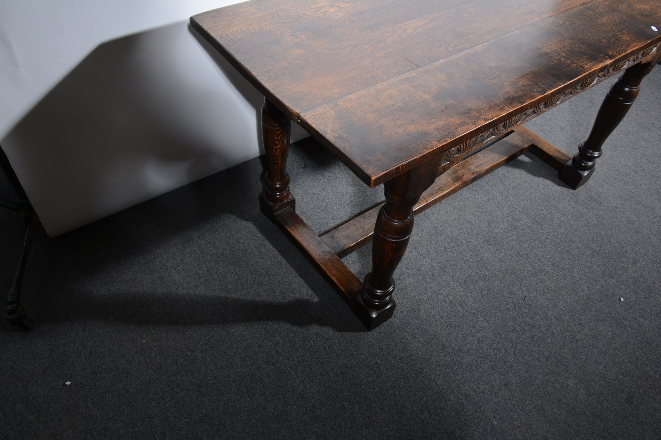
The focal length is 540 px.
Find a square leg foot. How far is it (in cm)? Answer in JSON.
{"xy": [371, 314], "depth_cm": 190.7}
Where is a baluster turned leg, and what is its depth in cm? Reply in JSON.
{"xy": [393, 240], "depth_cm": 166.6}
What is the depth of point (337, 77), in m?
1.594
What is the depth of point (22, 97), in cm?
185.5
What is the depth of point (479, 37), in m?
1.777
